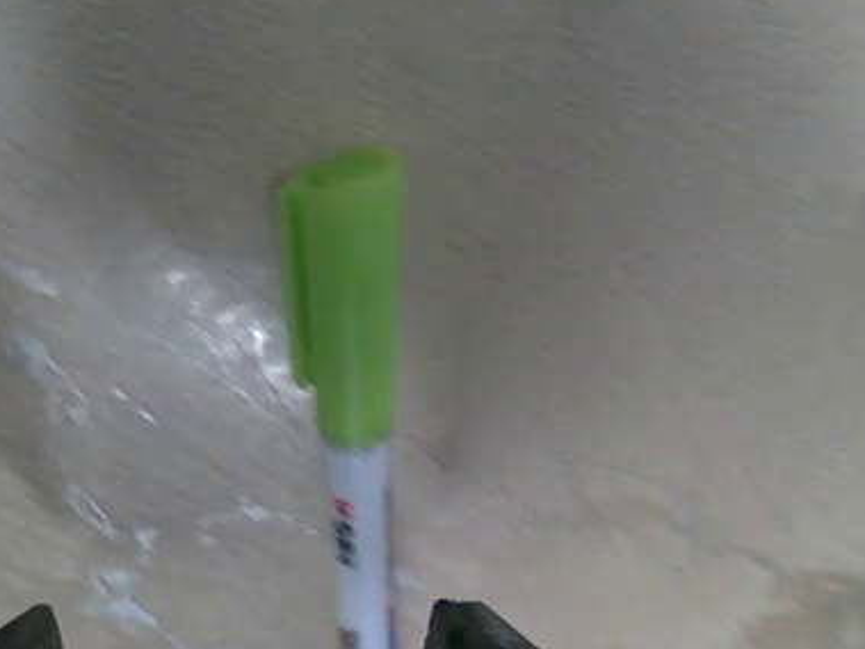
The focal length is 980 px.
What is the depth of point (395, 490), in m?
0.159
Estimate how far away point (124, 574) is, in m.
0.167
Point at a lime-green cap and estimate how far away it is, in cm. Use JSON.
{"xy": [343, 195], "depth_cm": 12.1}
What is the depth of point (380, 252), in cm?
12.8
